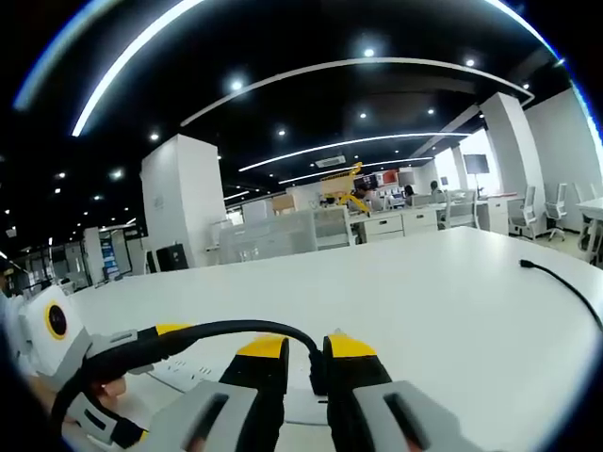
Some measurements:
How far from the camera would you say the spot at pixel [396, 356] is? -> 150 mm
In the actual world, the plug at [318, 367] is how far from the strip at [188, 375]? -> 153 mm
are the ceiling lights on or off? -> On
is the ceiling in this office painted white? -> No, it's black
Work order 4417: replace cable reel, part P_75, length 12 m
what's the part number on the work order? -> The part number is P_75.
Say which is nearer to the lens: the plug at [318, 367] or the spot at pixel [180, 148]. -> the plug at [318, 367]
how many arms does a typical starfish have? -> Five
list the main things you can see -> Gripper, black cables, white tables, office chairs, pillars, ceiling lights, yellow robot arm
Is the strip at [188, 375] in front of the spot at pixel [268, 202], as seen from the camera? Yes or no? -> yes
